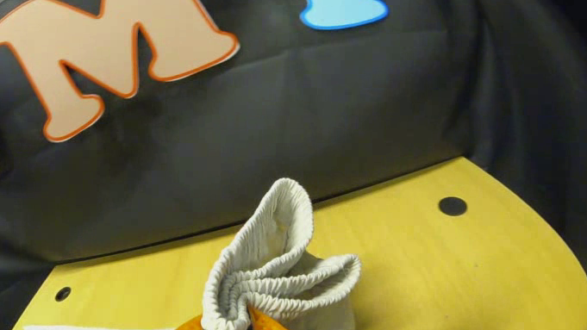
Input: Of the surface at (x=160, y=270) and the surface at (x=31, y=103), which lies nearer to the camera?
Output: The surface at (x=31, y=103).
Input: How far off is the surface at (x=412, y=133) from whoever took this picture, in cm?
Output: ~55.5 cm.
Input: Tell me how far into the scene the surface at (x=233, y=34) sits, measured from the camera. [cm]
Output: ~43.0 cm.
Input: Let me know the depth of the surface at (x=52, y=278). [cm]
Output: ~46.7 cm.
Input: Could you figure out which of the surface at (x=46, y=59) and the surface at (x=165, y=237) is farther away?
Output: The surface at (x=165, y=237).
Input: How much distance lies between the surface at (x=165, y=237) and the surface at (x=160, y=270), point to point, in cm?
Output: ~11.2 cm.
